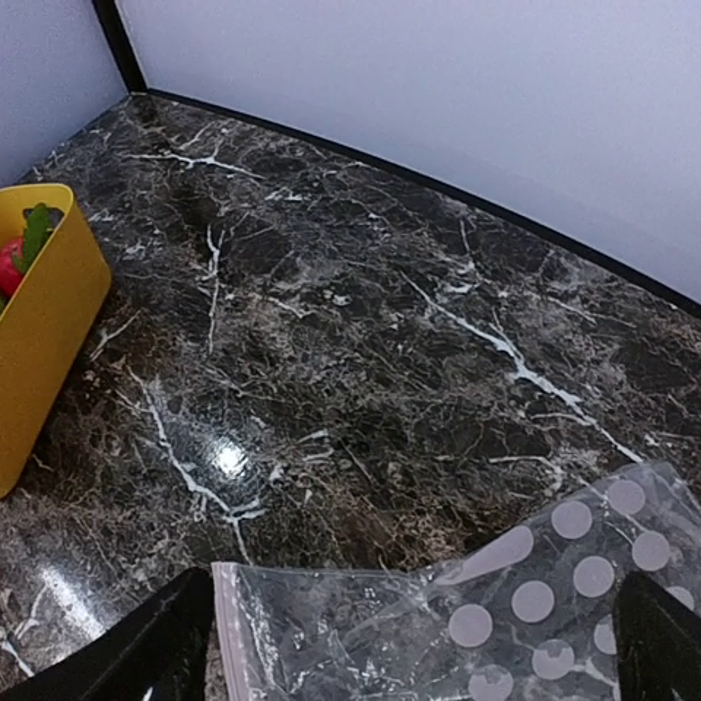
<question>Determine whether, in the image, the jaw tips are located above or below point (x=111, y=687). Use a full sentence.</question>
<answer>In the image, the jaw tips are above point (x=111, y=687).</answer>
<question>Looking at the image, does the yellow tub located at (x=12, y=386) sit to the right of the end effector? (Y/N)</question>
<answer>N</answer>
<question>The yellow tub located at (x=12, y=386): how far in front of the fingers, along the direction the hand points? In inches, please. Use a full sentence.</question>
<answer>Only counting the approach direction, the yellow tub located at (x=12, y=386) is forward of the fingertip plane by 8.6 inches.</answer>
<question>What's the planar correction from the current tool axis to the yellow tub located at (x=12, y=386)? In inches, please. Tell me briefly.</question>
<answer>Shift 13.3 inches left and 3.1 inches down.</answer>
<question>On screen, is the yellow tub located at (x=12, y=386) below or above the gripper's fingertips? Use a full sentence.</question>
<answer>The yellow tub located at (x=12, y=386) appears above the gripper's fingertips in the image.</answer>
